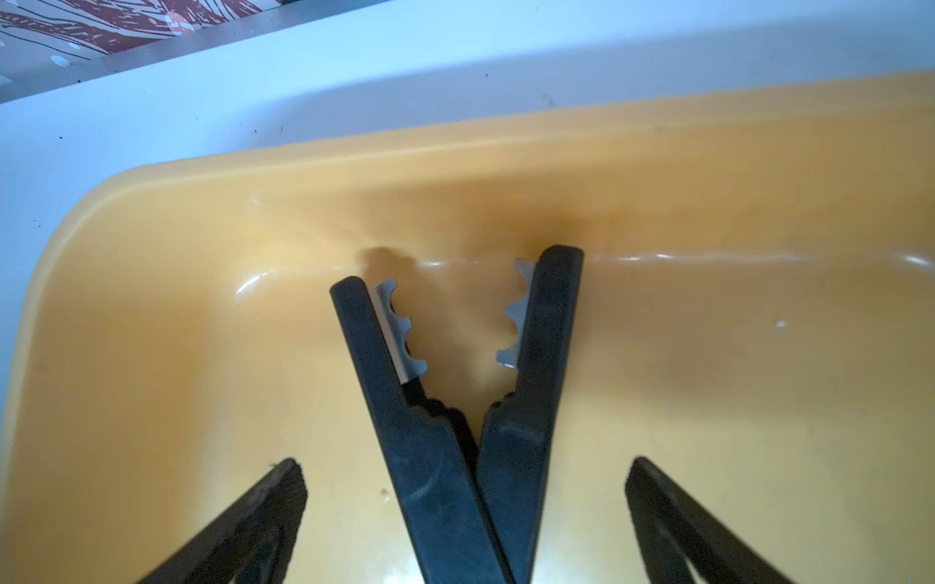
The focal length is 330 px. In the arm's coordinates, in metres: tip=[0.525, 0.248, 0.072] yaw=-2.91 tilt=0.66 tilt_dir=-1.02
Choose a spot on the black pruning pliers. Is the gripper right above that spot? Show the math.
Black pruning pliers: at (405, 434)
Going straight down, the gripper lands at: (484, 446)
Error right in the picture ≈ -0.030 m
Error up in the picture ≈ 0.004 m
Picture right, in the arm's axes = (cos(yaw), sin(yaw)) = (cos(-2.91), sin(-2.91)) = (-0.973, -0.230)
Picture up, in the arm's axes = (-sin(yaw), cos(yaw)) = (0.230, -0.973)
Move = error right * picture right + error up * picture up = -0.030 * (-0.973, -0.230) + 0.004 * (0.230, -0.973) = (0.030, 0.003) m
New position = tip + move = (0.525, 0.248) + (0.030, 0.003) = (0.555, 0.251) m
Length of the move = sqrt(0.030^2 + 0.003^2) = 0.030 m
Lined up (within 0.02 m)? 0.030 >= 0.02, so no
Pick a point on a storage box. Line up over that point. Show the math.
Storage box: at (213, 171)
Going straight down, the gripper lands at: (484, 446)
Error right in the picture ≈ -0.079 m
Error up in the picture ≈ 0.087 m
Picture right, in the arm's axes = (cos(yaw), sin(yaw)) = (cos(-2.91), sin(-2.91)) = (-0.973, -0.230)
Picture up, in the arm's axes = (-sin(yaw), cos(yaw)) = (0.230, -0.973)
Move = error right * picture right + error up * picture up = -0.079 * (-0.973, -0.230) + 0.087 * (0.230, -0.973) = (0.097, -0.066) m
New position = tip + move = (0.525, 0.248) + (0.097, -0.066) = (0.622, 0.182) m
Length of the move = sqrt(0.097^2 + (-0.066)^2) = 0.117 m
Lined up before the move (within 0.02 m)? 0.117 >= 0.02, so no
